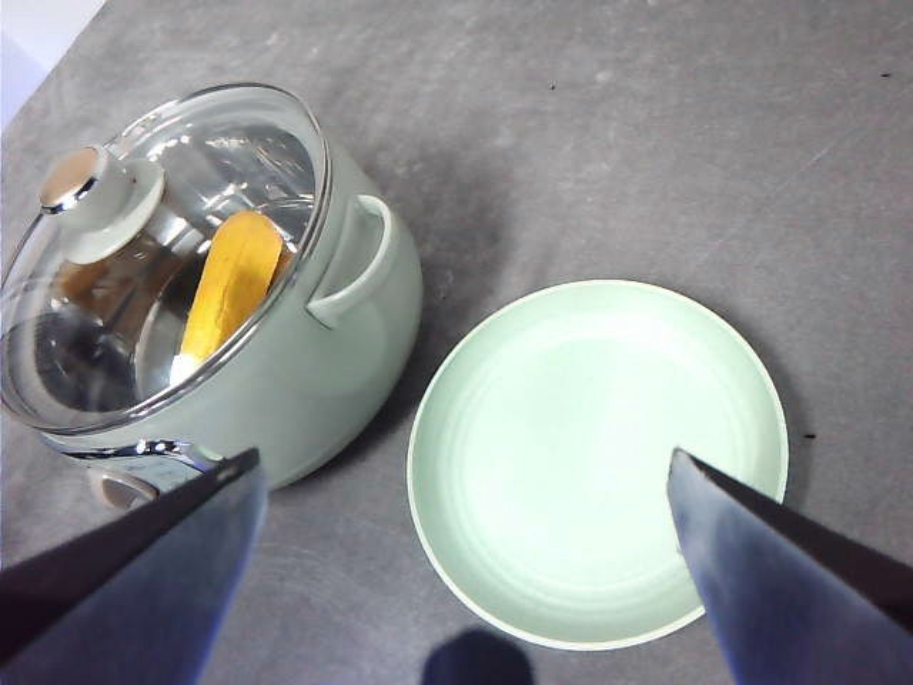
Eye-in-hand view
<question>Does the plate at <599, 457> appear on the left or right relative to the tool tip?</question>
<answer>Relative to my fingers, the plate at <599, 457> is on my right.</answer>
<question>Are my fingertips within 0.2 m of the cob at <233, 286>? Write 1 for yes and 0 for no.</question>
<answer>0</answer>
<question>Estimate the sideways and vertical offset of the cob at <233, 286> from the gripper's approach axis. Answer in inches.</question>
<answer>To line the gripper up with the cob at <233, 286> in its own frame, it should move 6.0 in to the left and 1.8 in down.</answer>
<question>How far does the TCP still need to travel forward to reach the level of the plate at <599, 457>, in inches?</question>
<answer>Moving straight along its axis, the tool tip reaches the level of the plate at <599, 457> after 7.6 in.</answer>
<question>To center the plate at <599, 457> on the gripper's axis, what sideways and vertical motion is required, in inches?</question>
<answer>The in-plane displacement from the gripper axis to the plate at <599, 457> amounts to 2.9 in to the right and 4.6 in down.</answer>
